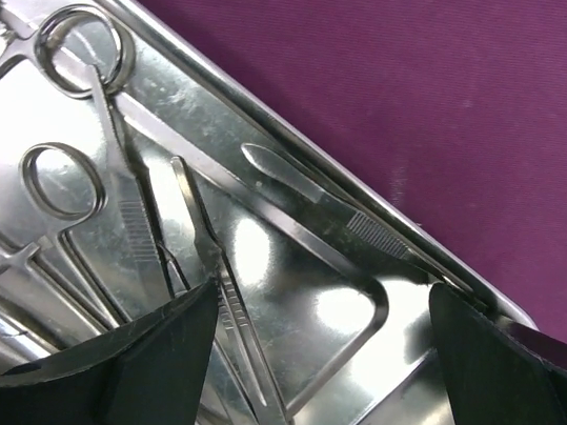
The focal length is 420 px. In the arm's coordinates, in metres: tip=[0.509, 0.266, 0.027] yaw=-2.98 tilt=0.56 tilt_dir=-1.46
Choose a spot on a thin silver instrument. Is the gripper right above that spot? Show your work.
Thin silver instrument: at (254, 370)
Where the gripper would land: (323, 285)
Error right in the picture ≈ -0.028 m
Error up in the picture ≈ -0.038 m
Picture right, in the arm's axes = (cos(yaw), sin(yaw)) = (cos(-2.98), sin(-2.98)) = (-0.987, -0.161)
Picture up, in the arm's axes = (-sin(yaw), cos(yaw)) = (0.161, -0.987)
Move = error right * picture right + error up * picture up = -0.028 * (-0.987, -0.161) + (-0.038) * (0.161, -0.987) = (0.022, 0.042) m
Goal = tip + move = (0.509, 0.266) + (0.022, 0.042) = (0.531, 0.308) m
Length of the move = sqrt(0.022^2 + 0.042^2) = 0.047 m
Lined up (within 0.02 m)? 0.047 >= 0.02, so no
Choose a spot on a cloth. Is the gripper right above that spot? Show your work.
Cloth: at (490, 105)
Where the gripper would land: (323, 285)
Error right in the picture ≈ 0.055 m
Error up in the picture ≈ 0.064 m
Picture right, in the arm's axes = (cos(yaw), sin(yaw)) = (cos(-2.98), sin(-2.98)) = (-0.987, -0.161)
Picture up, in the arm's axes = (-sin(yaw), cos(yaw)) = (0.161, -0.987)
Move = error right * picture right + error up * picture up = 0.055 * (-0.987, -0.161) + 0.064 * (0.161, -0.987) = (-0.044, -0.072) m
Goal = tip + move = (0.509, 0.266) + (-0.044, -0.072) = (0.465, 0.194) m
Length of the move = sqrt((-0.044)^2 + (-0.072)^2) = 0.084 m
Lined up (within 0.02 m)? 0.084 >= 0.02, so no
